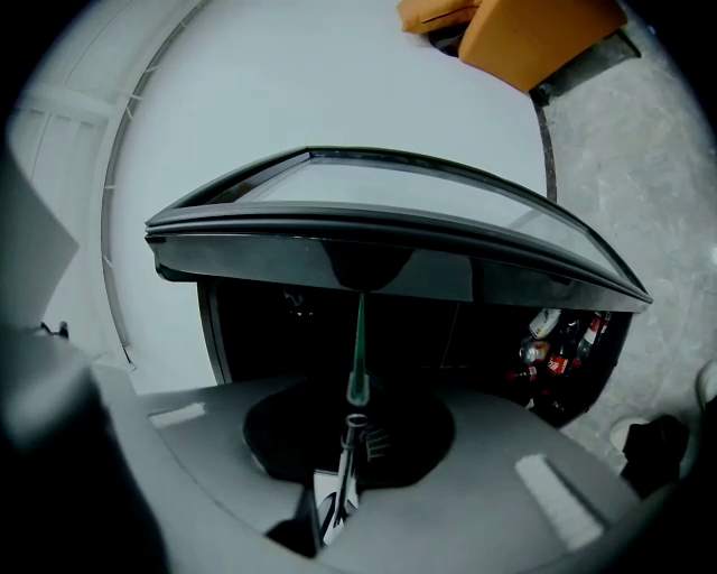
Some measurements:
> Depth check: which is nearer the camera, the shelf at x=437, y=367 or point x=255, y=255? Tell me briefly.
Measured from the camera, the closer of the shelf at x=437, y=367 and point x=255, y=255 is point x=255, y=255.
> Depth check: which is nearer the camera, point x=244, y=146 or point x=357, y=149? Tell me briefly.
Measured from the camera, the closer of point x=244, y=146 and point x=357, y=149 is point x=357, y=149.
> Depth check: which is nearer the camera, point x=328, y=229 or point x=304, y=167? Tell me briefly.
Measured from the camera, the closer of point x=328, y=229 and point x=304, y=167 is point x=328, y=229.
> What is the true 3D distance from point x=357, y=149 to the shelf at x=437, y=367, in cm? Tell me briefly.
The distance from point x=357, y=149 to the shelf at x=437, y=367 is 63.9 cm.
> How far off is point x=289, y=231 from whoever took this picture, in cm? Tell me briefly.
The distance between the lens and point x=289, y=231 is 7.4 cm.
